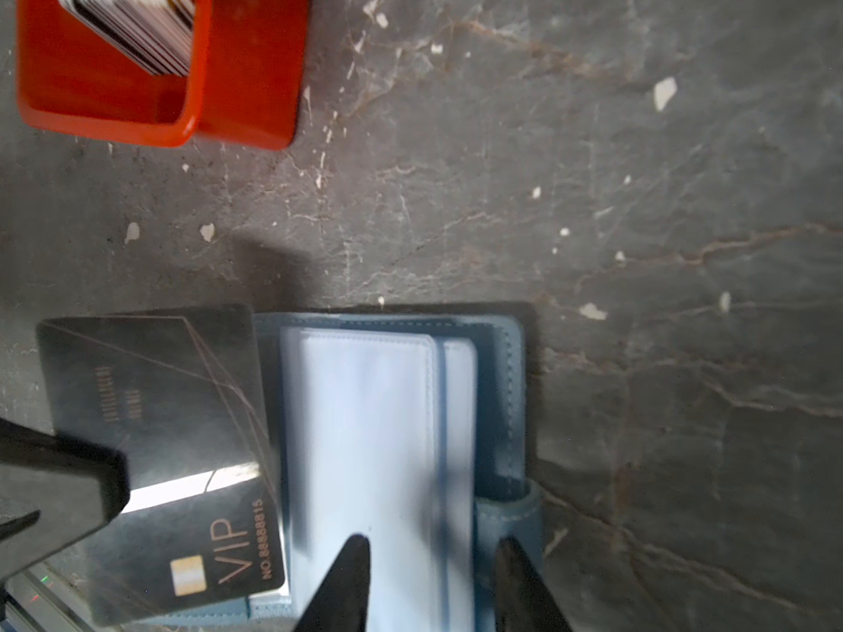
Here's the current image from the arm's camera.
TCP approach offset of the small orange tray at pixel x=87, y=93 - 10.2 cm
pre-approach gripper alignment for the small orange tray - left: 12.1 cm and up: 9.4 cm
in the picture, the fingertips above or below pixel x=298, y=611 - above
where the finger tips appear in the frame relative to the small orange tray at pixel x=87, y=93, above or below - below
